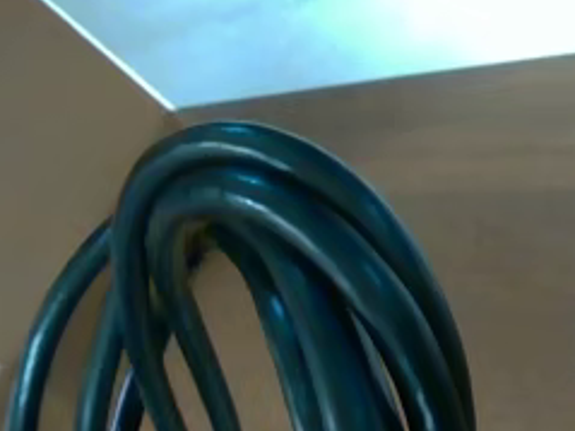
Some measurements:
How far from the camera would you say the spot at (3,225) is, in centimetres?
Approximately 101.0 cm.
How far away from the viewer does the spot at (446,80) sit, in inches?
The depth is 30.2 in.
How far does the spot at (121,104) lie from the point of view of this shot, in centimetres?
Approximately 110.9 cm.
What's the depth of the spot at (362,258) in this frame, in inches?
The depth is 3.4 in.
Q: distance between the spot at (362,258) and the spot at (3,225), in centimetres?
98.7 cm or so.
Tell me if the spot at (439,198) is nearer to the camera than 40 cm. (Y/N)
N.
